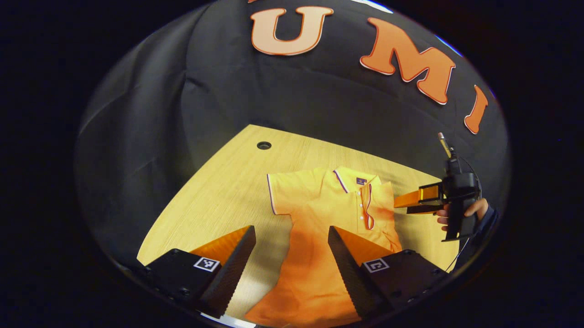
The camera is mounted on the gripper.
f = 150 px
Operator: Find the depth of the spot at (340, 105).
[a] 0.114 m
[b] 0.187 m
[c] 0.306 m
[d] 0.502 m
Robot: [d]
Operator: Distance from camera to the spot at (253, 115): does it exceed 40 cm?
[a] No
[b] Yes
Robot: [b]
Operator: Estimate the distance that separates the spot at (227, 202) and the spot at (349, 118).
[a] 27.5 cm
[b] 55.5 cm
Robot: [b]
